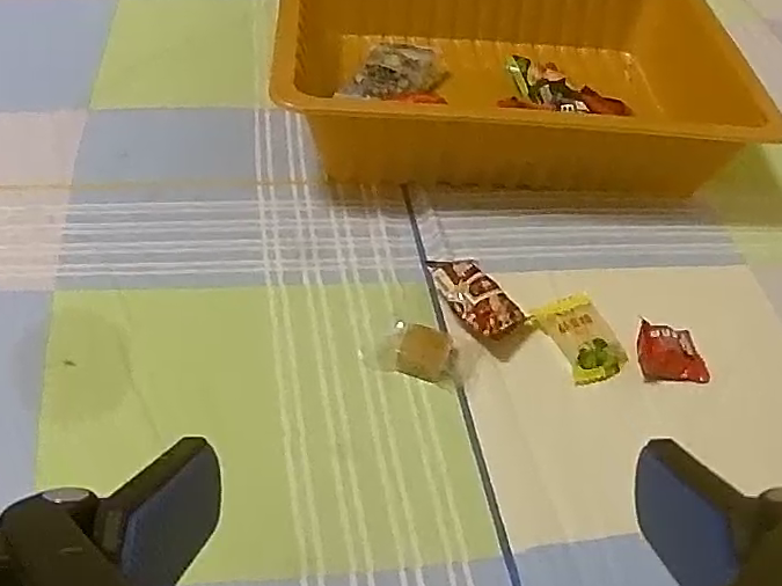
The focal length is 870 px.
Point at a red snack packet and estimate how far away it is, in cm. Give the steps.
Location: (488, 312)
Edges: (442, 262), (507, 335)
Apparent span = √((507 − 442)² + (335 − 262)²) = 98 px
Real span ≈ 4.4 cm
Depth = focal length × real span / apparent span = 870 × 4.4 / 98 = 39.1 cm
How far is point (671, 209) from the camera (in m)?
0.473
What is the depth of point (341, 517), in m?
0.311
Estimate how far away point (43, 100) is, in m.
0.475
